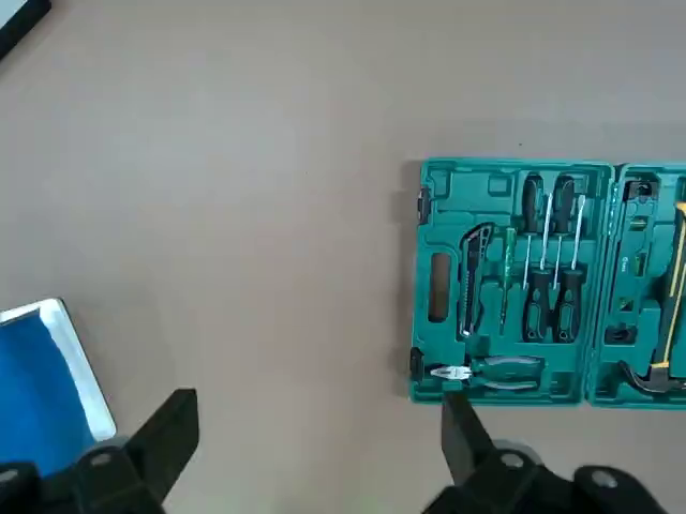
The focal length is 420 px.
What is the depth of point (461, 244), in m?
0.58
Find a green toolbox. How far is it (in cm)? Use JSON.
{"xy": [551, 277], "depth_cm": 57.9}
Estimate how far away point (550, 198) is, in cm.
56.1
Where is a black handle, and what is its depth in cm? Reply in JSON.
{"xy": [537, 307], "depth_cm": 58.8}
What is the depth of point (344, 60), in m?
0.55
